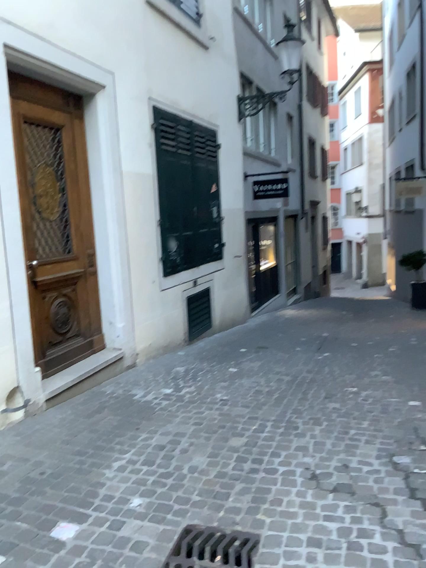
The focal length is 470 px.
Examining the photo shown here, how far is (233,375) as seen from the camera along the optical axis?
15.3 ft

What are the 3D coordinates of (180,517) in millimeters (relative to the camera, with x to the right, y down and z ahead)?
(-158, 1166, 2309)

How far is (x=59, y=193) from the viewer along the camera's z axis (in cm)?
427

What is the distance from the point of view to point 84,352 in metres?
4.57

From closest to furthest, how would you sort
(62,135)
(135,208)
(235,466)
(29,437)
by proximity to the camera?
(235,466), (29,437), (62,135), (135,208)

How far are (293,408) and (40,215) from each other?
261cm

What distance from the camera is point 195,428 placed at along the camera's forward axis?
3.30 meters

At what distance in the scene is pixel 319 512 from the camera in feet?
7.40

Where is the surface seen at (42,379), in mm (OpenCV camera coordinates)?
(-1397, 836, 3895)

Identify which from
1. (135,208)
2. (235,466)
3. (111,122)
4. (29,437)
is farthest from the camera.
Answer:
(135,208)

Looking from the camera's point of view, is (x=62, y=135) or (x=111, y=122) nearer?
(x=62, y=135)

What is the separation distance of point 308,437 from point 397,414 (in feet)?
2.63

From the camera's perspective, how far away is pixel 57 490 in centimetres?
253

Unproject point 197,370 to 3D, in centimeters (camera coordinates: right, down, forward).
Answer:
(-15, 94, 482)

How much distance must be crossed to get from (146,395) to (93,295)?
126cm

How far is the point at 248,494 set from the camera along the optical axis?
8.06 feet

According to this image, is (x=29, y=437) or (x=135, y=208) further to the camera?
(x=135, y=208)

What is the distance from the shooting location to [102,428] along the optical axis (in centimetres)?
331

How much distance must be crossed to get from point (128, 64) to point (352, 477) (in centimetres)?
425

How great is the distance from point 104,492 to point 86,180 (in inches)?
122

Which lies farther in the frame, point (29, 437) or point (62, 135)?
point (62, 135)

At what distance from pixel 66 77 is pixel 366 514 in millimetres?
3885

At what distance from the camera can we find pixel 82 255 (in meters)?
4.59
